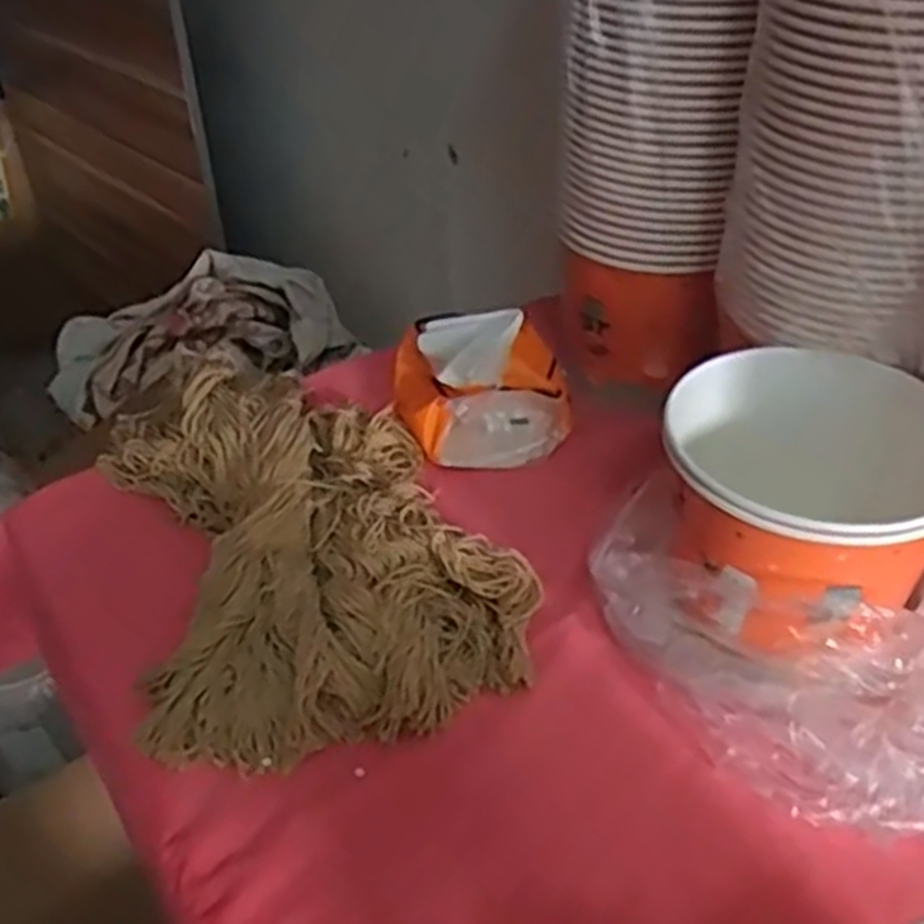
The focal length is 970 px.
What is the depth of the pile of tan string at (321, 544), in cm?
64.9
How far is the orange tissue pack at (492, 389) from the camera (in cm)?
75.0
